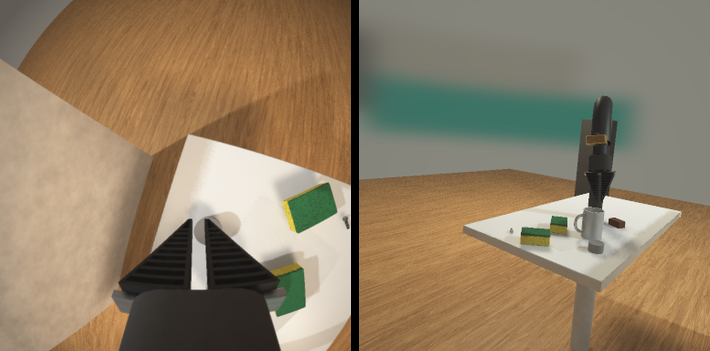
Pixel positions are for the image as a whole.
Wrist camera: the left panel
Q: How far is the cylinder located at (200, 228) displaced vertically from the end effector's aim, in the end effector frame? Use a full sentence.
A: Measured in the wrist cam image, the cylinder located at (200, 228)'s vertical distance from the end effector's aim line is 8.4 centimeters down.
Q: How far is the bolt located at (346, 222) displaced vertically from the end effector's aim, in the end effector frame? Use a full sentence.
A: Measured in the wrist cam image, the bolt located at (346, 222)'s vertical distance from the end effector's aim line is 7.9 centimeters down.
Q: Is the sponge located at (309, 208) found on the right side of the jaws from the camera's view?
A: yes
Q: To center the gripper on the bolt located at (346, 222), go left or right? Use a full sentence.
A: The side of the gripper that the bolt located at (346, 222) is on is the right.
